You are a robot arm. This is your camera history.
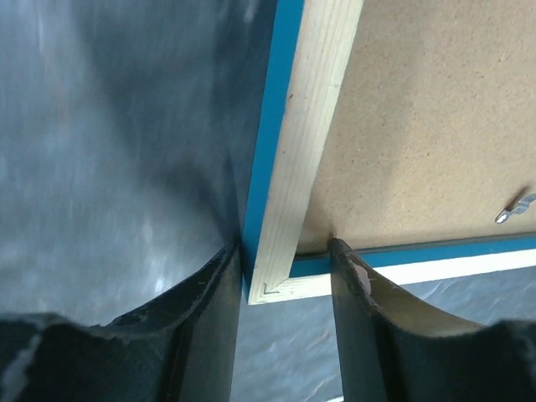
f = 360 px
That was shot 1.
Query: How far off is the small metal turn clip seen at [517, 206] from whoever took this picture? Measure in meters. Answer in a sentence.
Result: I'd say 0.180 m.
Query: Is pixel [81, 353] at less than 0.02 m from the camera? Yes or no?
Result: No.
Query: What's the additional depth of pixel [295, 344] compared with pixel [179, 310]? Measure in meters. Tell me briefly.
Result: 0.137 m.
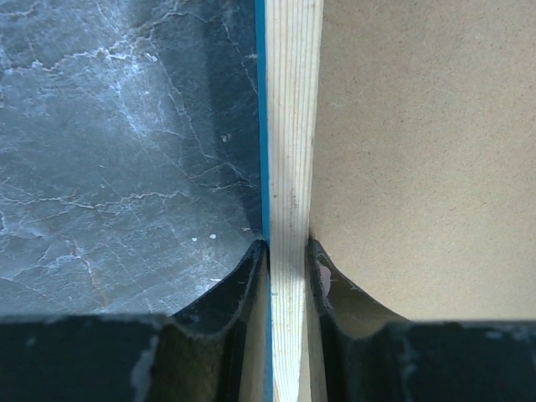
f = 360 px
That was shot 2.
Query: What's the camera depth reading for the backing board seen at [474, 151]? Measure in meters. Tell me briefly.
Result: Approximately 0.135 m.
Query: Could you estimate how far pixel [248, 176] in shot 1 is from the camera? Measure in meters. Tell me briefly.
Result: Roughly 0.130 m.
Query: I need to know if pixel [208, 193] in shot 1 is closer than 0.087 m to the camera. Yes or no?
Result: No.
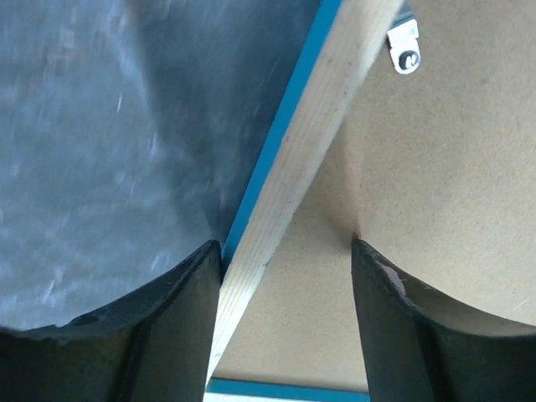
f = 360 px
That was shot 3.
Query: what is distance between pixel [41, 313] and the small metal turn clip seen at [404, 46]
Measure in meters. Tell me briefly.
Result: 0.201 m or so.
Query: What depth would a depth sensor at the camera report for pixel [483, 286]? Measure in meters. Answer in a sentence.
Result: I'd estimate 0.183 m.
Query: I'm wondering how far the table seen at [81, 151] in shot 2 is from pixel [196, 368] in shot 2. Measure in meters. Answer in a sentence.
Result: It comes to 0.100 m.
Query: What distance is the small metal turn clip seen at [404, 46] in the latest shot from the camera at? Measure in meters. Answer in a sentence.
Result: It's 0.108 m away.
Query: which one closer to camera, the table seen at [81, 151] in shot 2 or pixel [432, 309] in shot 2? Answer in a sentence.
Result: The table seen at [81, 151] in shot 2 is closest.
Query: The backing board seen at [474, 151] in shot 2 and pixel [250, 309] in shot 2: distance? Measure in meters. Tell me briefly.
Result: Just about 0.109 m.
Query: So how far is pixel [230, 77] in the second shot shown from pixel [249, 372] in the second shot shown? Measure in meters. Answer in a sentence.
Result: The distance is about 0.085 m.
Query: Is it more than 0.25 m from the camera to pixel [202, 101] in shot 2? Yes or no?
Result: No.
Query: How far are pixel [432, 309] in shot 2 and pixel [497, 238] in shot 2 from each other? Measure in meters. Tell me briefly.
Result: 0.053 m or so.
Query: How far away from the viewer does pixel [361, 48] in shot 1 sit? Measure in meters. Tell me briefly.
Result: 0.108 m or so.
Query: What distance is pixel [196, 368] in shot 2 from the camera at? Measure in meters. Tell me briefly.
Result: Approximately 0.043 m.
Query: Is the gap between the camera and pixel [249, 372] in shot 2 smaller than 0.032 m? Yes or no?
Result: No.
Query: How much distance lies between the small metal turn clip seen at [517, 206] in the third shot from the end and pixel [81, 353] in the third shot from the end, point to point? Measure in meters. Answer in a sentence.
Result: I'd say 0.206 m.
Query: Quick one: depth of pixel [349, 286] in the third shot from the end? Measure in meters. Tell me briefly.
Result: Roughly 0.095 m.
